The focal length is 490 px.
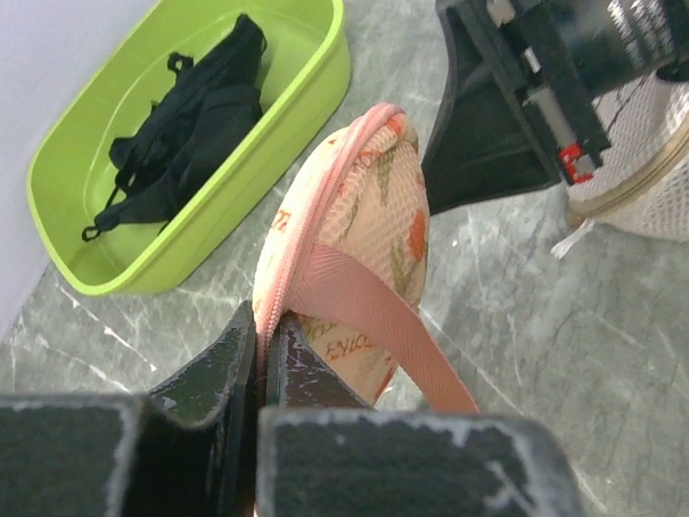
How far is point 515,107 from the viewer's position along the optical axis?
217mm

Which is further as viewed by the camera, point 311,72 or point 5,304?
point 5,304

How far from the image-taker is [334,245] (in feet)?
0.466

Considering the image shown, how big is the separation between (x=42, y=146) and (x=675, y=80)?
0.574 metres

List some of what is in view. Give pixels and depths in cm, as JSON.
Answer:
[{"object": "pink edging", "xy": [324, 208], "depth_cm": 14.0}]

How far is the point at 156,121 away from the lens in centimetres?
44.0

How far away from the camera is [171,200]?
0.428m

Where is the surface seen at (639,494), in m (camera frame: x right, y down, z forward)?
(0.157, 0.127, 0.279)

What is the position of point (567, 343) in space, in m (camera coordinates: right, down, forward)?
(0.137, 0.053, 0.320)

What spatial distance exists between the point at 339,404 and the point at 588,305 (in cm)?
28.9

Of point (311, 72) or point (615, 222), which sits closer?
point (615, 222)

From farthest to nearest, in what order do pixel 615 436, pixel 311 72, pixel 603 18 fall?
1. pixel 311 72
2. pixel 615 436
3. pixel 603 18

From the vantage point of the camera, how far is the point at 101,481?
3.0cm

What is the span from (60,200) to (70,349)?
0.552ft

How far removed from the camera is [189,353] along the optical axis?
43.6 centimetres

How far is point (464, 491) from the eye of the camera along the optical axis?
3.2 cm

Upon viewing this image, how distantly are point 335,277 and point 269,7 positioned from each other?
0.494 meters

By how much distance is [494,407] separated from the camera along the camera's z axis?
1.057 feet
